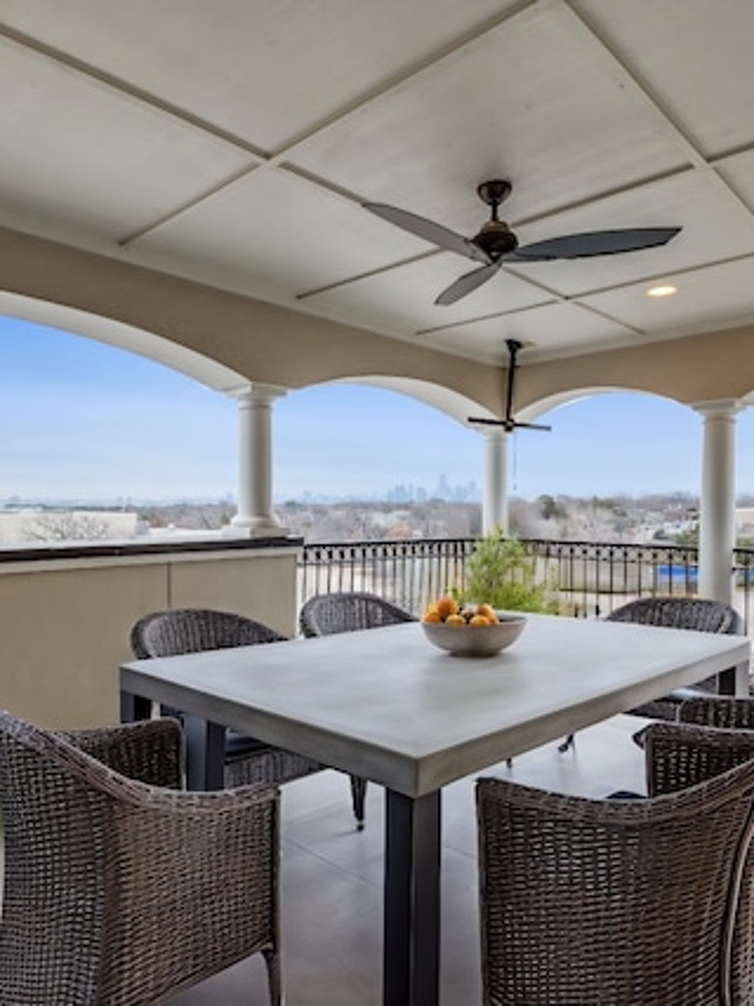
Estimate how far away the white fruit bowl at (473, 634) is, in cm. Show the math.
Edges: (423, 632), (526, 622)
True size ~ 34.2 cm
Apparent size = sqrt((526 - 423)**2 + (632 - 622)**2) = 103 px
Focal length ~ 700 px
Distance from the camera = focal length * true size / apparent size = 700 * 34.2 / 103 = 232.4 cm
